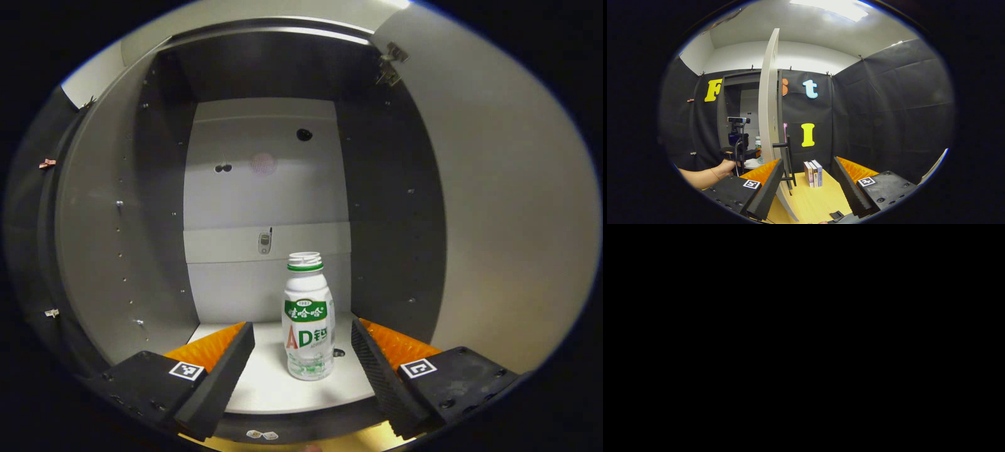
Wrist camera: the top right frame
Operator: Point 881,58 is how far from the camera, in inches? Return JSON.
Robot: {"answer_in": 19.3}
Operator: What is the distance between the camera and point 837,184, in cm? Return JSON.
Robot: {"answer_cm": 53.7}
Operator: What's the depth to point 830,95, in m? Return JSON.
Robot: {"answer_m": 1.208}
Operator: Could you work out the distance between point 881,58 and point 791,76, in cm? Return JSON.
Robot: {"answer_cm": 96.2}
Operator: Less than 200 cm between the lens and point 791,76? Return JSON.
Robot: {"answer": true}
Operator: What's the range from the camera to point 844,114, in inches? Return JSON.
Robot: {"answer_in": 38.0}
